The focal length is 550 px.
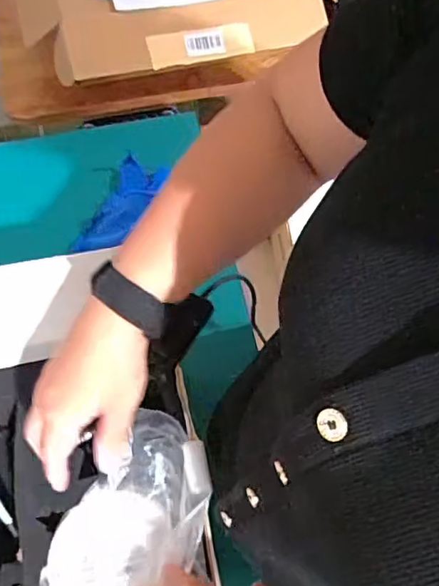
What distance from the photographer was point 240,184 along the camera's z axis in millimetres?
384

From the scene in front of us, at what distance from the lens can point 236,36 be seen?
2.667ft

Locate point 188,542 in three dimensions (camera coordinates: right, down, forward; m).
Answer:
(-0.023, 0.186, 0.397)

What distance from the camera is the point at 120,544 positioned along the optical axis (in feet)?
1.384

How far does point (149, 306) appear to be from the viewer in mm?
381

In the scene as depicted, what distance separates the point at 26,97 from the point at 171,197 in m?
0.582

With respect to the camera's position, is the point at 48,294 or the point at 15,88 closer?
the point at 48,294

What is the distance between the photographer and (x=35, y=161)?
2.449 ft

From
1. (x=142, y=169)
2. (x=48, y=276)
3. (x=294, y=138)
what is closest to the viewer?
(x=294, y=138)

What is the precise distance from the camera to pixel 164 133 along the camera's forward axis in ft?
2.502

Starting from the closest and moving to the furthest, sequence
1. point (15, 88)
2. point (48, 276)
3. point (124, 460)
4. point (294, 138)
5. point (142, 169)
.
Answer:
1. point (294, 138)
2. point (124, 460)
3. point (48, 276)
4. point (142, 169)
5. point (15, 88)

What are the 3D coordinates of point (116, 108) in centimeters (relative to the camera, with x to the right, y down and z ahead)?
(-15.3, -27.1, 87.4)

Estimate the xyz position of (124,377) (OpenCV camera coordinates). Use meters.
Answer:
(-0.065, 0.060, 0.383)

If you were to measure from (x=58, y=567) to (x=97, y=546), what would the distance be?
0.107 ft

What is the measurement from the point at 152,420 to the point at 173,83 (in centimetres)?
60.5

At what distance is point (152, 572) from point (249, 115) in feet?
1.095

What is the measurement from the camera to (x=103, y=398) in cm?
38.1

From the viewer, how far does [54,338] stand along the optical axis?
49.1cm

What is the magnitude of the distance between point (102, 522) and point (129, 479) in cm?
3.9

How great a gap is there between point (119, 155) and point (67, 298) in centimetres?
31.7

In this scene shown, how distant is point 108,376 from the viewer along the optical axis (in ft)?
1.242
